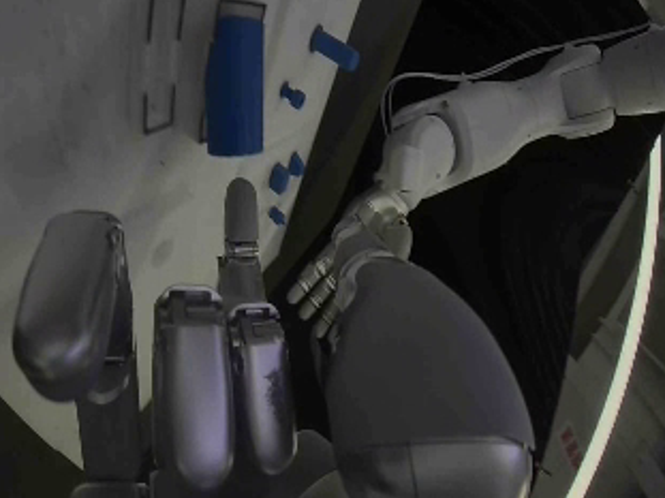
The estimate for the length of the block at (234, 78) is 66 mm.
The block at (234, 78) is at a depth of 133 mm.
